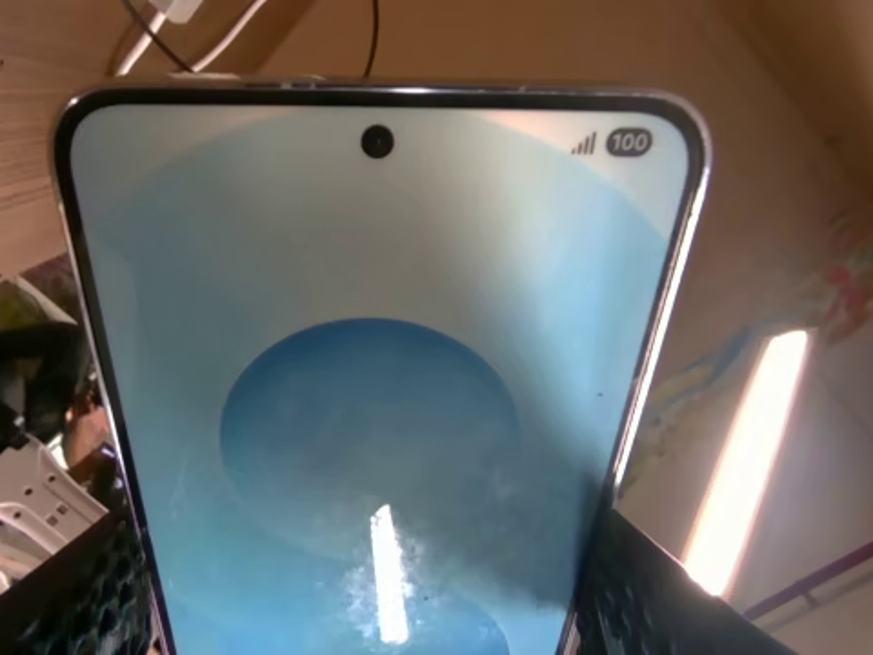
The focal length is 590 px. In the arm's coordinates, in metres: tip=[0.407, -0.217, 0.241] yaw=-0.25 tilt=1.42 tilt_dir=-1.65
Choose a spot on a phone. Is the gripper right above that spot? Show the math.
Phone: at (381, 261)
Where the gripper would land: (357, 538)
Gap right in the image ≈ 0.036 m
Gap up in the image ≈ 0.016 m
Image right, in the arm's axes = (cos(yaw), sin(yaw)) = (cos(-0.25), sin(-0.25)) = (0.969, -0.247)
Image up, in the arm's axes = (-sin(yaw), cos(yaw)) = (0.247, 0.969)
Move = gap right × image right + gap up × image up = 0.036 × (0.969, -0.247) + 0.016 × (0.247, 0.969) = (0.039, 0.007) m
Target = tip + move = (0.407, -0.217) + (0.039, 0.007) = (0.446, -0.210) m
Length of the move = √(0.039² + 0.007²) = 0.040 m
Lined up (within 0.02 m)? 0.040 ≥ 0.02, so no
